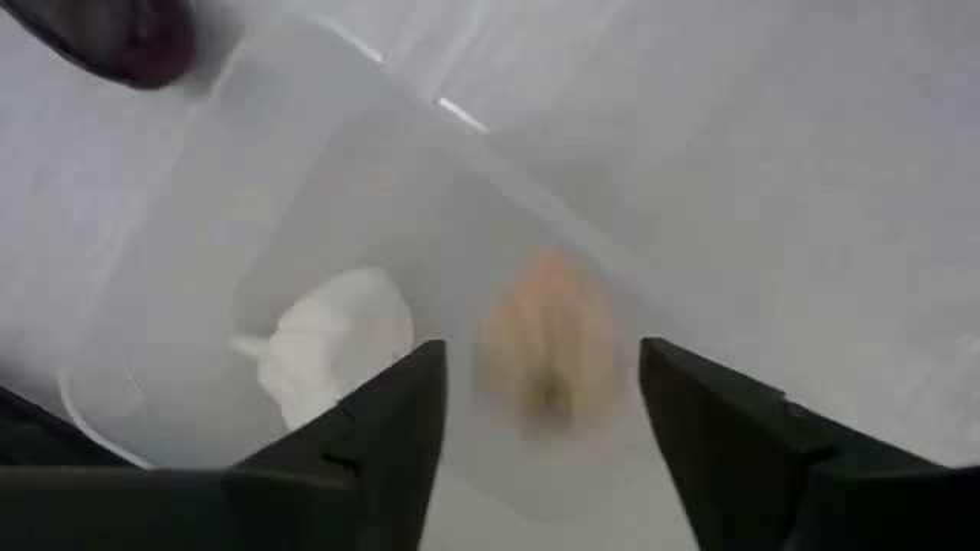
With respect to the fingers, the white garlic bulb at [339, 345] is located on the left.
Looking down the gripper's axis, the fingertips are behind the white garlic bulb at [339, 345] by 3.4 cm.
